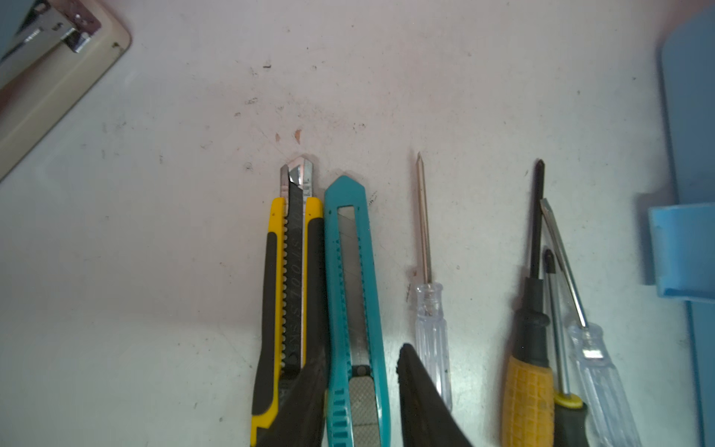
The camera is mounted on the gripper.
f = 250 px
Q1. So in this frame, is the gripper off to the left or the right of the yellow knife at (294, 271)?
[1] left
[2] right
A1. 2

Q2. Considering the location of the teal knife at (346, 263), what displacement along the camera's left/right, up/down and forward/back would the yellow knife at (294, 271) need to reach it?
[1] 0.03 metres left, then 0.00 metres up, then 0.01 metres forward
[2] 0.03 metres right, then 0.00 metres up, then 0.01 metres forward
A2. 2

